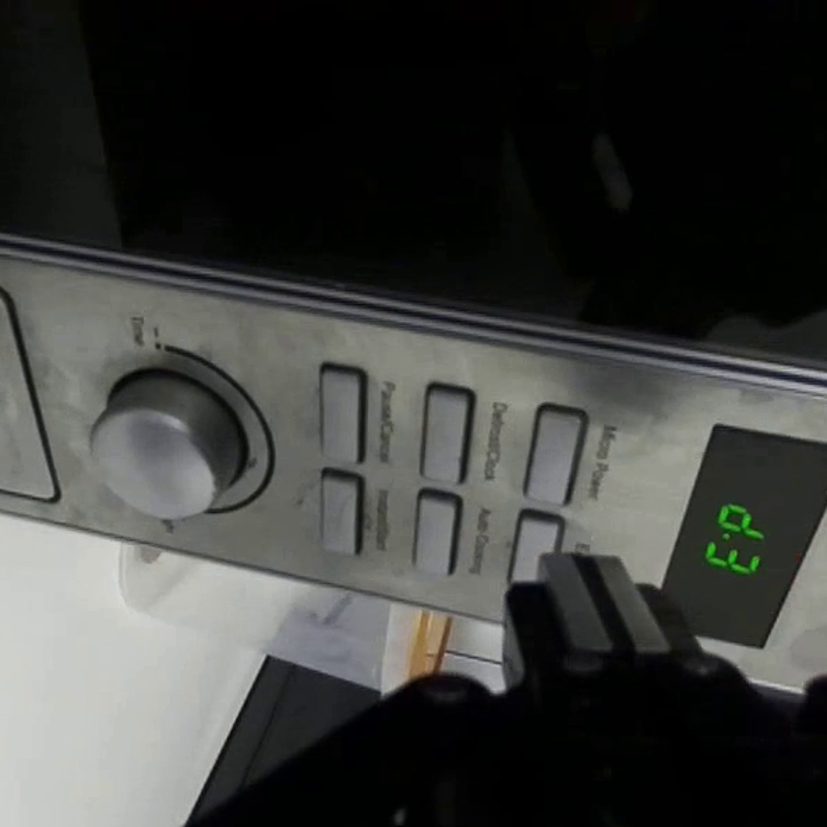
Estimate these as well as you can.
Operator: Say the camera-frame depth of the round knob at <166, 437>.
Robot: Roughly 21cm from the viewpoint.
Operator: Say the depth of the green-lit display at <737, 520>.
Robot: Roughly 20cm from the viewpoint.
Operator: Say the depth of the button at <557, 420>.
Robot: Roughly 19cm from the viewpoint.
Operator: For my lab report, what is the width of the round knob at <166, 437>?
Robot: Best guess: 3cm.
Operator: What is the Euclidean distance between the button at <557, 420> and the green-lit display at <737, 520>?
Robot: Somewhere around 4cm.
